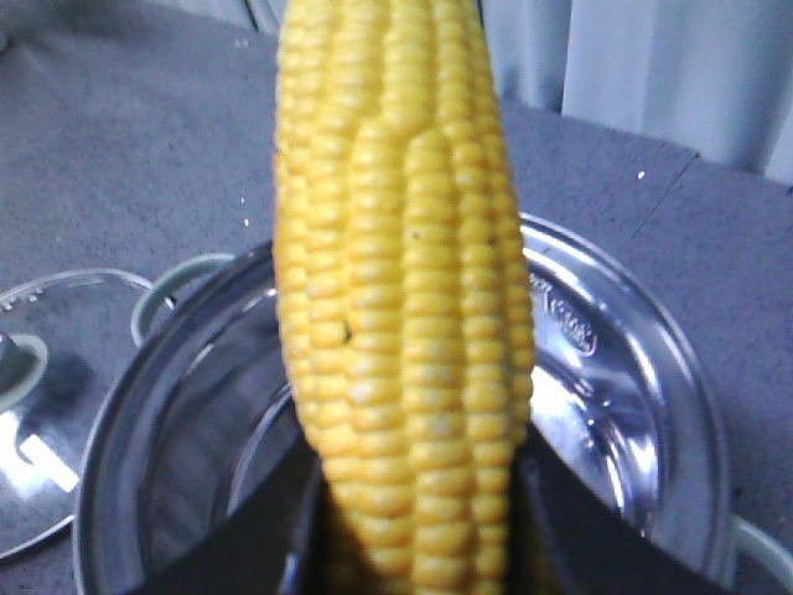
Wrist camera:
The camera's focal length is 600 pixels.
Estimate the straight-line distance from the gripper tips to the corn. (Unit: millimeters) 43 mm
